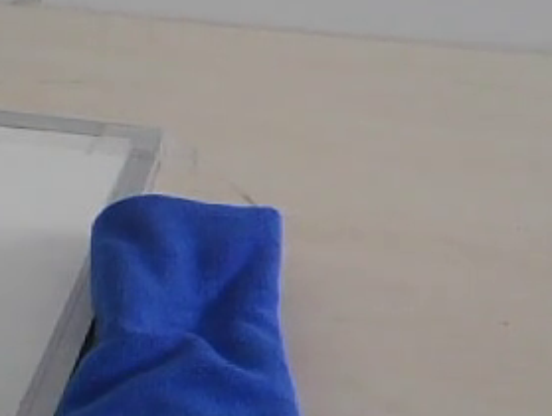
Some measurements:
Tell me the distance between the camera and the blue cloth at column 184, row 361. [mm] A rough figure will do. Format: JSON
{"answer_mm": 344}

